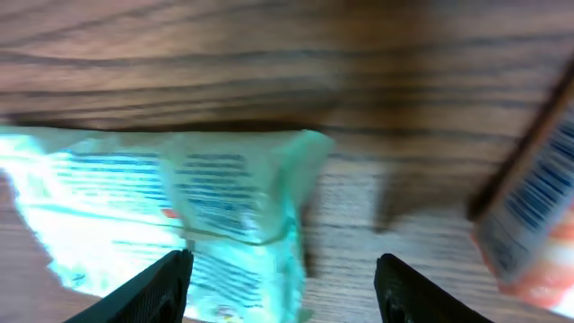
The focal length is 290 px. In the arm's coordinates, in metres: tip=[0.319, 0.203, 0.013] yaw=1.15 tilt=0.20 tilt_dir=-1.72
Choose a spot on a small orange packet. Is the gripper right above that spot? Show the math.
Small orange packet: at (530, 215)
Going straight down, the gripper lands at: (284, 266)
Error right in the image: about 0.062 m
Error up in the image: about 0.030 m
Image right, in the arm's axes = (cos(yaw), sin(yaw)) = (cos(1.15), sin(1.15)) = (0.408, 0.913)
Image up, in the arm's axes = (-sin(yaw), cos(yaw)) = (-0.913, 0.408)
Move = error right * image right + error up * image up = 0.062 * (0.408, 0.913) + 0.030 * (-0.913, 0.408) = (-0.002, 0.069) m
Goal = tip + move = (0.319, 0.203) + (-0.002, 0.069) = (0.317, 0.272) m
Distance to move = sqrt((-0.002)^2 + 0.069^2) = 0.069 m
Lined up (within 0.02 m)? 0.069 >= 0.02, so no
